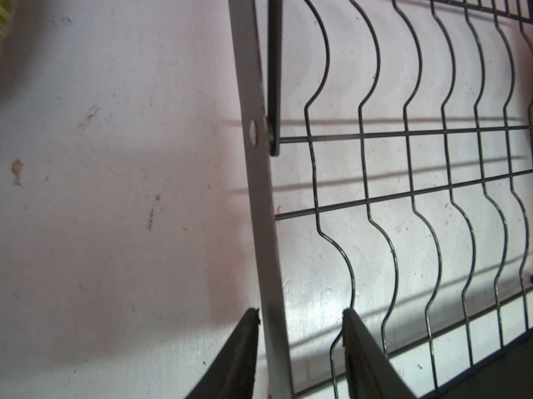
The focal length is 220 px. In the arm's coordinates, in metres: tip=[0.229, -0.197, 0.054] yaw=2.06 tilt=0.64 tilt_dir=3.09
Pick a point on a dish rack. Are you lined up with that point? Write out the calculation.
Dish rack: pixel (505, 35)
Spot straight below the gripper: (271, 290)
Offset right in the picture ≈ 0.195 m
Offset up in the picture ≈ 0.184 m
Picture right, in the arm's axes = (cos(yaw), sin(yaw)) = (cos(2.06), sin(2.06)) = (-0.470, 0.883)
Picture up, in the arm's axes = (-sin(yaw), cos(yaw)) = (-0.883, -0.470)
Move = offset right × picture right + offset up × picture up = 0.195 × (-0.470, 0.883) + 0.184 × (-0.883, -0.470) = (-0.254, 0.086) m
Target = tip + move = (0.229, -0.197) + (-0.254, 0.086) = (-0.025, -0.111) m
Distance to move = √((-0.254)² + 0.086²) = 0.268 m
Lined up (within 0.02 m)? 0.268 ≥ 0.02, so no
